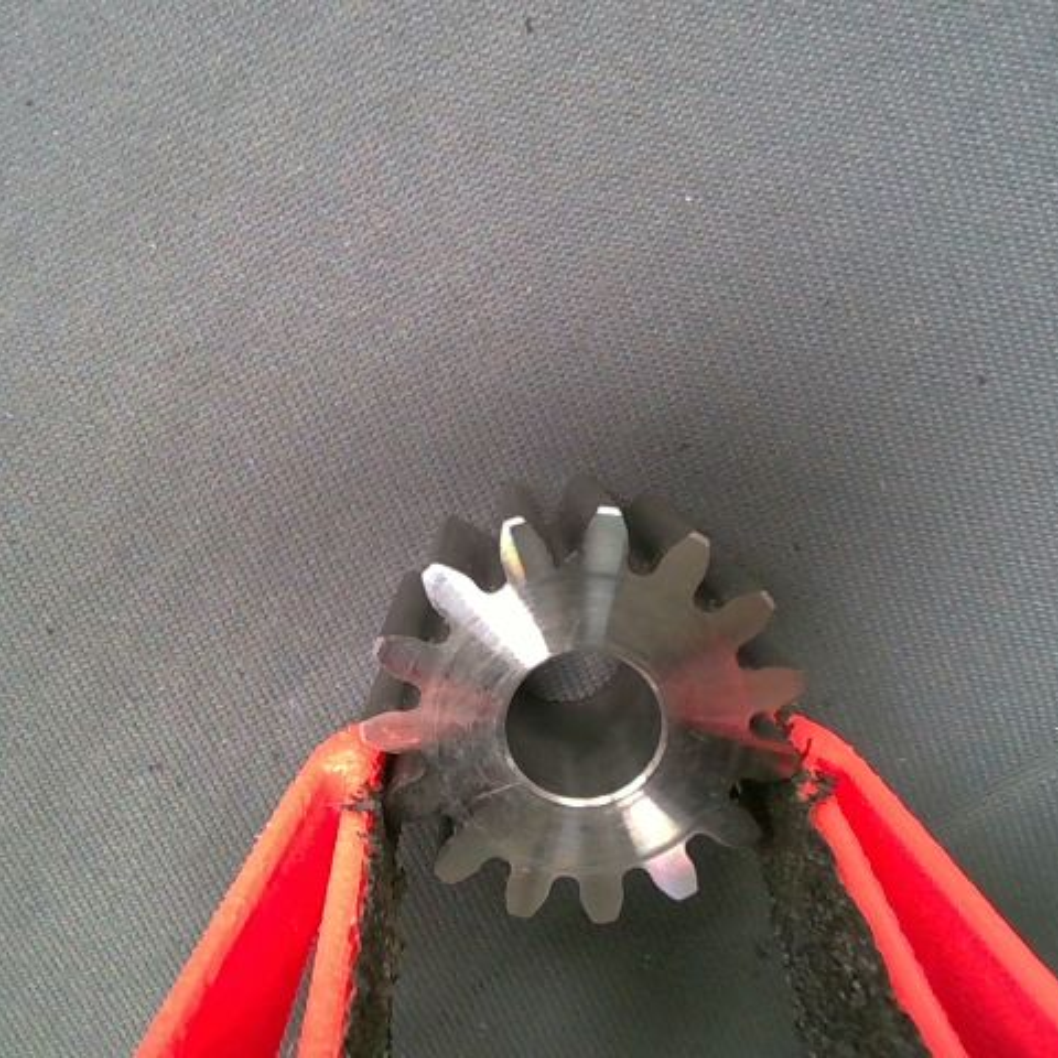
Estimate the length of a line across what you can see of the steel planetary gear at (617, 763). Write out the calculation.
Real span ≈ 3.9 cm
Endpoints: (500, 541), (687, 896)
Apparent span = √((687 − 500)² + (896 − 541)²) = 401 px
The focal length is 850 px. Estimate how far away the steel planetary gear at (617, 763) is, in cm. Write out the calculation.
Depth = focal length × real span / apparent span = 850 × 3.9 / 401 = 8.3 cm
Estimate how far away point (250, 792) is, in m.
0.108
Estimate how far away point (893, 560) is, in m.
0.103
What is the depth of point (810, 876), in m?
0.076
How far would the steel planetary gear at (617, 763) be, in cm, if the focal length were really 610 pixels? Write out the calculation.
Depth = focal length × real span / apparent span = 610 × 3.9 / 401 = 5.9 cm
